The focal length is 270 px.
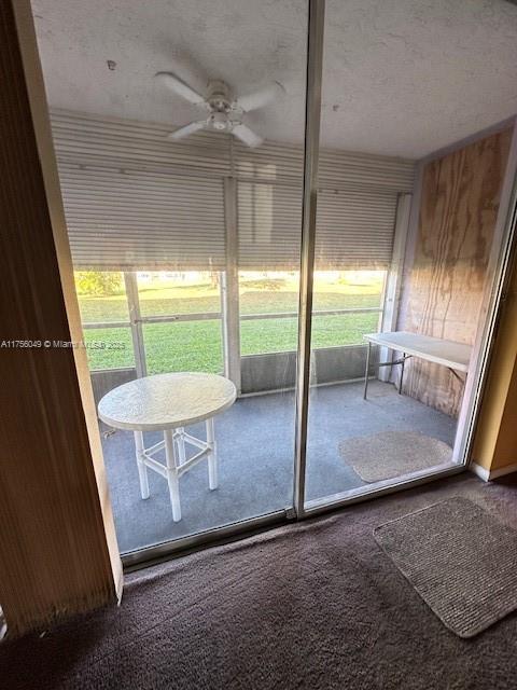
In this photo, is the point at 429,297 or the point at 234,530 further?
the point at 429,297

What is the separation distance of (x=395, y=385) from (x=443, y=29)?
2.62 metres

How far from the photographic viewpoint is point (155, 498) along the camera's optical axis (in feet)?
5.49

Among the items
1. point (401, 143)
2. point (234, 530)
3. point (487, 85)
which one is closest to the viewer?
point (234, 530)

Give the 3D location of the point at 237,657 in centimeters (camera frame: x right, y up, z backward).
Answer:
(-7, -111, -98)

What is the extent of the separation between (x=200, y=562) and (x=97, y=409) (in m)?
0.88

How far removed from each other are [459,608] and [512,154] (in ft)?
7.64

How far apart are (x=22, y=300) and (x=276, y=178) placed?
1.97m

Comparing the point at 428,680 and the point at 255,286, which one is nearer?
the point at 428,680

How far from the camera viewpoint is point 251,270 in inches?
92.1

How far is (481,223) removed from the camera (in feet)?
7.41

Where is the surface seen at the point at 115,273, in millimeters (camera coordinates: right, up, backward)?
(-864, 434, -1656)

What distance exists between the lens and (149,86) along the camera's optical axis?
1.69 m

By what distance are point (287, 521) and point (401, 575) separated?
0.57 meters

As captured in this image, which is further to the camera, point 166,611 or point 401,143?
point 401,143

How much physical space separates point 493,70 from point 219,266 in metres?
2.09

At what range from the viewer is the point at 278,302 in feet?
6.79

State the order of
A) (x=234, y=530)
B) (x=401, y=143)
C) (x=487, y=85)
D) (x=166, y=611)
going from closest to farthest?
1. (x=166, y=611)
2. (x=234, y=530)
3. (x=487, y=85)
4. (x=401, y=143)

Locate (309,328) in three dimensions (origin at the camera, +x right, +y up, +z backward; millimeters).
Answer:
(243, 79, -1300)

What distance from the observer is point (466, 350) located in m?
2.32

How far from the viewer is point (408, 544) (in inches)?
54.2

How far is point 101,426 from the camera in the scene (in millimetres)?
1404

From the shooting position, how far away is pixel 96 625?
1.07m
